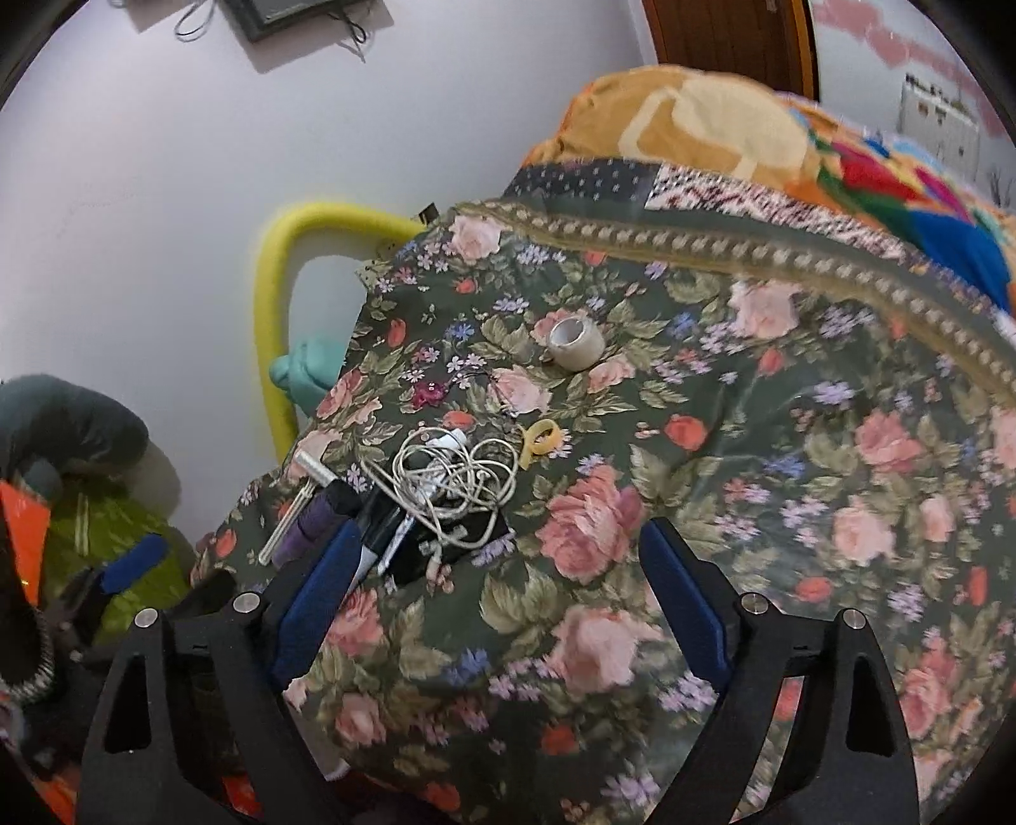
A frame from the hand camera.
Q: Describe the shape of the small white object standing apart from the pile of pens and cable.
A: It is a short, hollow cylinder with a round opening.
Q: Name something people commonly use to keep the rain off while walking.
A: An umbrella.
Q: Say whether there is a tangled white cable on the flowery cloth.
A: Yes, a tangled white cable is lying on the flowery cloth.
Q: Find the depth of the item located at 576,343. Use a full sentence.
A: By my estimate, the item located at 576,343 is 259 mm from the camera.
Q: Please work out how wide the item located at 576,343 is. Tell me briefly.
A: The item located at 576,343 measures 40 mm across.
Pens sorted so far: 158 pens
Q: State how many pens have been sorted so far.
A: So far, 158 pens have been sorted.
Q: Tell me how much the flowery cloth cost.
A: Can't tell from a photo.
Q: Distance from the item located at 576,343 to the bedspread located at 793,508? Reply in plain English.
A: Straight-line distance, the bedspread located at 793,508 to the item located at 576,343: 178 mm.
